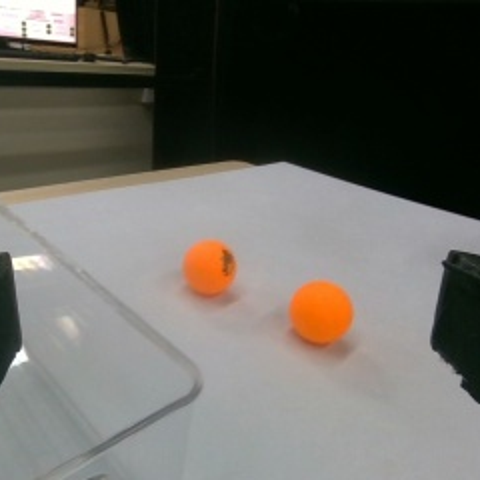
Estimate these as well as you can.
I'm about to grab the orange ball seen at (209, 265). How wide is it, in cm?
approximately 3.7 centimeters
Depth reading at the orange ball seen at (209, 265), in cm?
approximately 30.8 centimeters
